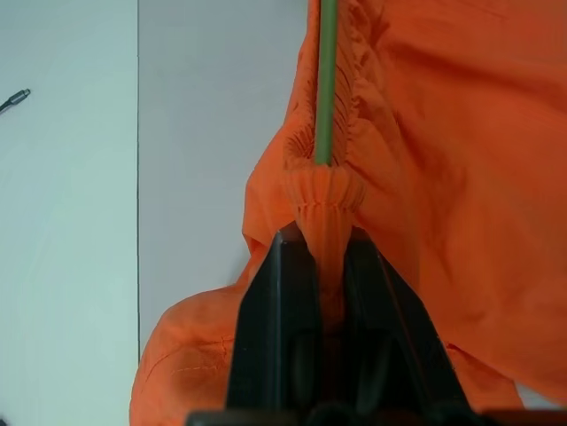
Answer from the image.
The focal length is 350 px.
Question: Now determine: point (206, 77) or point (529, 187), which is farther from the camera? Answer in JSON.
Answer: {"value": "point (206, 77)"}

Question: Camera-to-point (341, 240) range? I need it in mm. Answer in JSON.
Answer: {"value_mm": 72}

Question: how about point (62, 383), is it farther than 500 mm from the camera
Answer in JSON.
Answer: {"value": false}

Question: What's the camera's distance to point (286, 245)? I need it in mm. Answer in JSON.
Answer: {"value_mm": 72}

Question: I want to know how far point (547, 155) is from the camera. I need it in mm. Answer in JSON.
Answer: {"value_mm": 198}

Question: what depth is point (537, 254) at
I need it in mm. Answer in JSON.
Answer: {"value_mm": 183}

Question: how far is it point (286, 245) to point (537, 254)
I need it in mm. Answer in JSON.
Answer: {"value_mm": 174}

